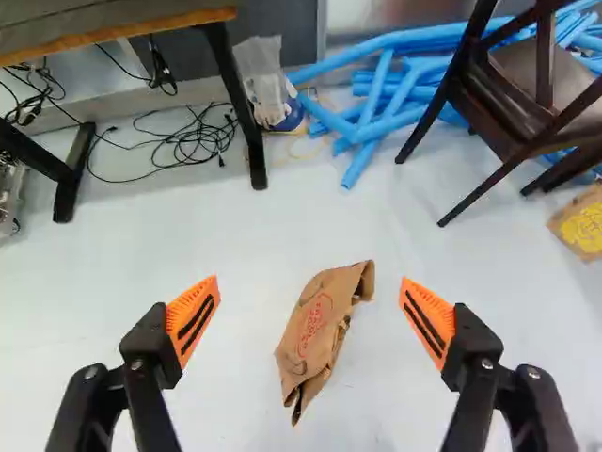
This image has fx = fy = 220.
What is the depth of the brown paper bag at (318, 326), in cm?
50.8
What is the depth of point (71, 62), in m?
0.948
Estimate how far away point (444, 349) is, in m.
0.121
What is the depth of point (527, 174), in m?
1.036
